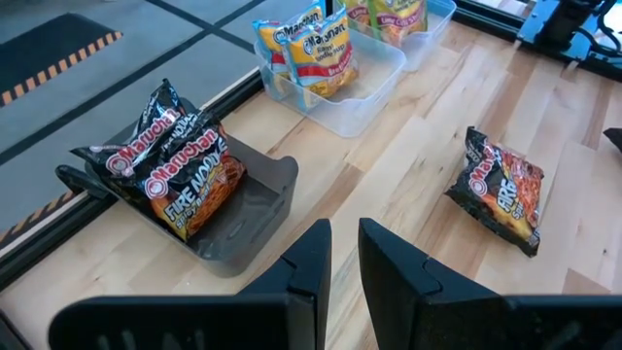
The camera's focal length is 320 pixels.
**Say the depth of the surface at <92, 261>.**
34.6cm.

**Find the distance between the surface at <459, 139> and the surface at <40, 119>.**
186.2cm.

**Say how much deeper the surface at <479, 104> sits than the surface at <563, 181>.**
8.7cm.

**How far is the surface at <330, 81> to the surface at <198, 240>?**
29.1cm.

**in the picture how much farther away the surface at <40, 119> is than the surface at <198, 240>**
114.2cm.

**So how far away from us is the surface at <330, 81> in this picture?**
47.2cm.

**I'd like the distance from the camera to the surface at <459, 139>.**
47.8cm.

